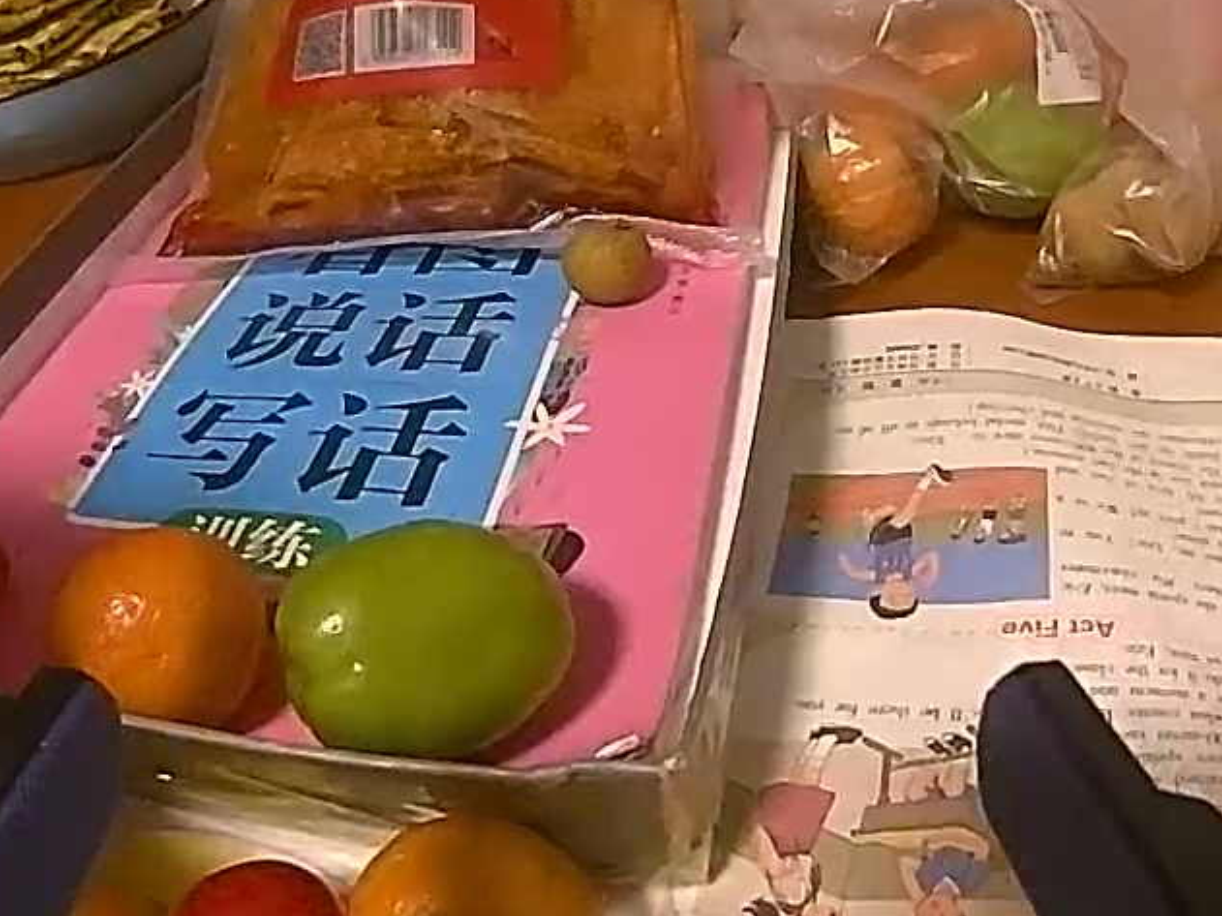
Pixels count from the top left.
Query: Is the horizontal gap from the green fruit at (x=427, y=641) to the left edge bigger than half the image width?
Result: No.
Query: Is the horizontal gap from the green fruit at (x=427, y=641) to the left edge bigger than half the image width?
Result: No.
